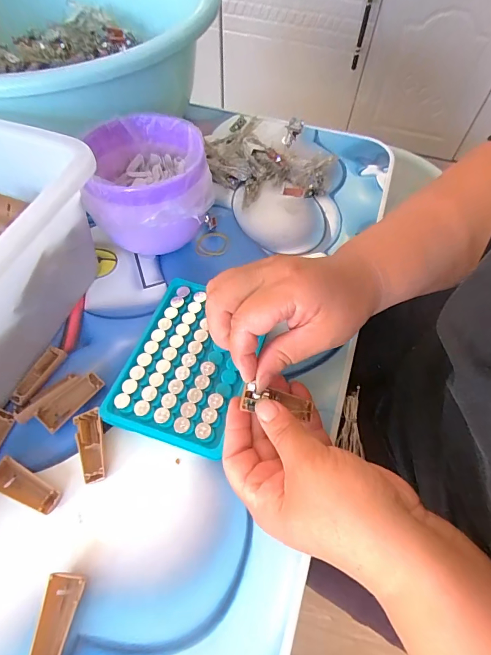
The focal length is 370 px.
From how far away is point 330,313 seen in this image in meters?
0.233

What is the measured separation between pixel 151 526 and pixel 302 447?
11.9 cm

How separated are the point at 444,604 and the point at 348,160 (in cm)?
43.1

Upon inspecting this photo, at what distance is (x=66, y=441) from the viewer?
10.65 inches

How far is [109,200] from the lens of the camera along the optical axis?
0.943 feet

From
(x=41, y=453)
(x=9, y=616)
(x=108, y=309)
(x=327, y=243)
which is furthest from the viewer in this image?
(x=327, y=243)

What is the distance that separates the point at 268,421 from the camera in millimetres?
236

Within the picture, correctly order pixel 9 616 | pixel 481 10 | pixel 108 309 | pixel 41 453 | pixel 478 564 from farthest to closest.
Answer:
pixel 481 10 → pixel 108 309 → pixel 41 453 → pixel 9 616 → pixel 478 564

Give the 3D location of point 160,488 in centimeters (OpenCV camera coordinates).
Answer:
(-5.9, 11.2, 25.7)

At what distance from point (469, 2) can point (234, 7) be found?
0.524 metres

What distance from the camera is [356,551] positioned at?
17.7 cm

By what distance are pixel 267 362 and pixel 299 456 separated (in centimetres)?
6.1

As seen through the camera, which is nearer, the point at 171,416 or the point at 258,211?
the point at 171,416

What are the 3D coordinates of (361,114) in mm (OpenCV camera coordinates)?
(322, -591, 1028)

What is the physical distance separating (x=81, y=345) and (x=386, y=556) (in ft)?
0.864

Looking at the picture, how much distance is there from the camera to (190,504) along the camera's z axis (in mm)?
252

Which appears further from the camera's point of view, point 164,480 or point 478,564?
point 164,480

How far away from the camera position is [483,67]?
893mm

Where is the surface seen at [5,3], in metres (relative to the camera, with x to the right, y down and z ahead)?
(-0.369, -0.500, 0.571)

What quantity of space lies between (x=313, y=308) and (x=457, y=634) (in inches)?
6.48

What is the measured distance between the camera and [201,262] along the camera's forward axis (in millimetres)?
364

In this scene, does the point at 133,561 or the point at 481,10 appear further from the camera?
the point at 481,10

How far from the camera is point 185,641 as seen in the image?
21.4cm
